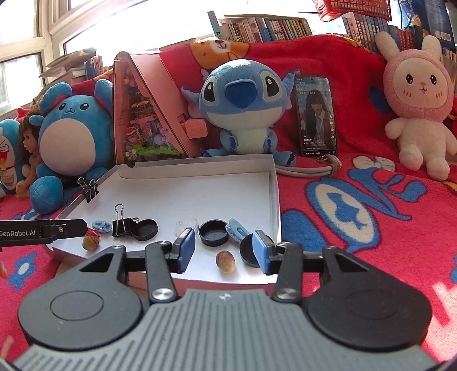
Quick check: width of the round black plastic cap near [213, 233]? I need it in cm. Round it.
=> 3 centimetres
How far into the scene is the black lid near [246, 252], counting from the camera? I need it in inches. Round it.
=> 8 inches
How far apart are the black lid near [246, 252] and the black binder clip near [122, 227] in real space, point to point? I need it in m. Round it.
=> 0.16 metres
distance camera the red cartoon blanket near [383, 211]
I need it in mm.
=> 219 millimetres
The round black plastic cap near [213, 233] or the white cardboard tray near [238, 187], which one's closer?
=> the round black plastic cap
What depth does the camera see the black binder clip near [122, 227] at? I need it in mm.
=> 242 millimetres
